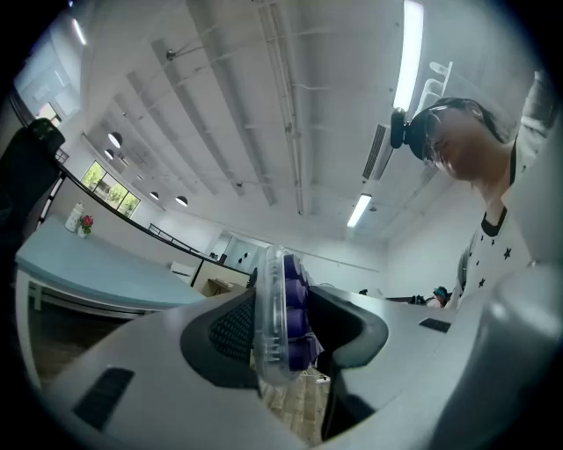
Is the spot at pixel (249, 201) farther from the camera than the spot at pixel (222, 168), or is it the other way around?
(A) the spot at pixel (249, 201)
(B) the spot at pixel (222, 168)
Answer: (A) the spot at pixel (249, 201)
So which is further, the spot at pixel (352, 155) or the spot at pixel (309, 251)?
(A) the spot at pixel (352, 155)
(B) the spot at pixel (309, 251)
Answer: (B) the spot at pixel (309, 251)
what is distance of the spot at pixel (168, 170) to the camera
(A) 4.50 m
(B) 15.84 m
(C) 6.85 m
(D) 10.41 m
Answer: (A) 4.50 m
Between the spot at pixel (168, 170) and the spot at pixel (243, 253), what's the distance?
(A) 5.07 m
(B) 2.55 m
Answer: (A) 5.07 m
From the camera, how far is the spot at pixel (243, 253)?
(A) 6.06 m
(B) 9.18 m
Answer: (A) 6.06 m
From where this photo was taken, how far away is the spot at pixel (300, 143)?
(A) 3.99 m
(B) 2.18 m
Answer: (B) 2.18 m
